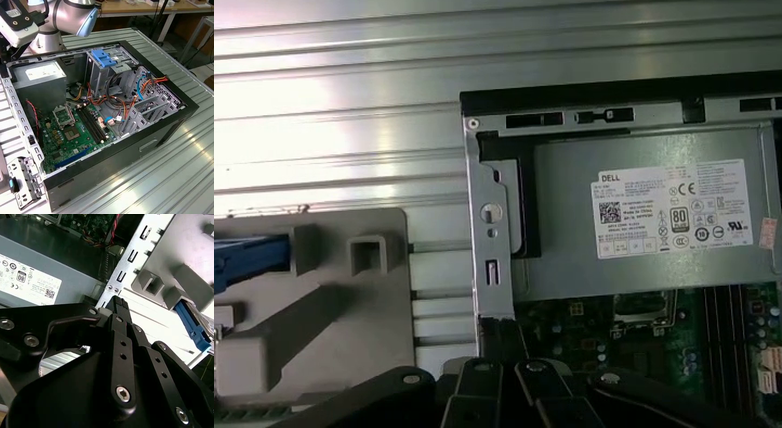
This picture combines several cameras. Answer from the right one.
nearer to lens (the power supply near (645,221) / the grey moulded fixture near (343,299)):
The power supply
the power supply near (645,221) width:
7.9 centimeters
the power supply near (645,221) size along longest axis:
11.9 centimeters
